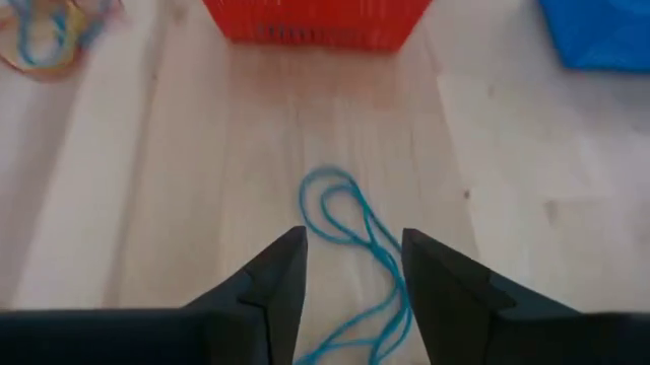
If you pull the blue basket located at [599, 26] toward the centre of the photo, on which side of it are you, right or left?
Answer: left
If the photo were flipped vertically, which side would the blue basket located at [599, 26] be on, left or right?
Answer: right
